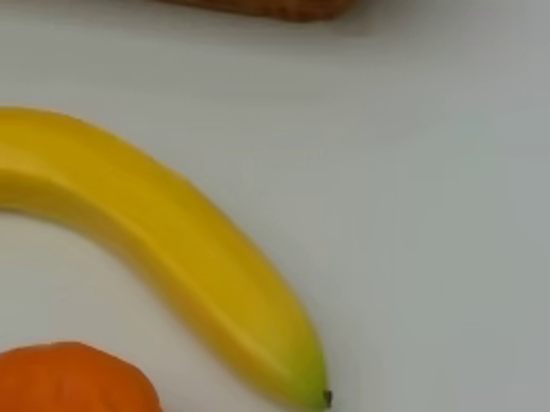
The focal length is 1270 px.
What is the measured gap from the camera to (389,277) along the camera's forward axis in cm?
47.0

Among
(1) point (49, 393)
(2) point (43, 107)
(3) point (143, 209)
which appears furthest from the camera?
(2) point (43, 107)

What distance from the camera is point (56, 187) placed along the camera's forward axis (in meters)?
0.449

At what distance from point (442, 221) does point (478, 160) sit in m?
0.037

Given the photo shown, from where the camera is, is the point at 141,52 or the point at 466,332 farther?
the point at 141,52

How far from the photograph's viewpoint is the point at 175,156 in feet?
1.641

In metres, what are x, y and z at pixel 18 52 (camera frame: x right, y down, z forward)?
(-0.108, -0.065, 0.531)

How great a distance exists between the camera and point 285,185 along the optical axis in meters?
0.495

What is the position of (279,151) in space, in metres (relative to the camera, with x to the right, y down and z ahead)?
(0.002, -0.021, 0.506)

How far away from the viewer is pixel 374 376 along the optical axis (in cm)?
44.2

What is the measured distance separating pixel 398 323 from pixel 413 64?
0.135 m

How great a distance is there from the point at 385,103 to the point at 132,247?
5.55 inches

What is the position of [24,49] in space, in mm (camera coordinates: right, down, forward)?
(-106, -66, 533)

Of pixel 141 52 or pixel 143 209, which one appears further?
pixel 141 52

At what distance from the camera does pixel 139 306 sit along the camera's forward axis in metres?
0.453

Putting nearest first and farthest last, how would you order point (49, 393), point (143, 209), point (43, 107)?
point (49, 393)
point (143, 209)
point (43, 107)

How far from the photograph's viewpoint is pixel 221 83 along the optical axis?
0.528m

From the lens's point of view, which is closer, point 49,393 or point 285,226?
point 49,393

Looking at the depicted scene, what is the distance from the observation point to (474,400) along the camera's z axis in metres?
0.439

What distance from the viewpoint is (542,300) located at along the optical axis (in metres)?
0.469

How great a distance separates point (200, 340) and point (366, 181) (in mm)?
99

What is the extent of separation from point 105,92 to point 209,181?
0.064 meters

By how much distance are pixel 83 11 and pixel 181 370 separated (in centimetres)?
18.8
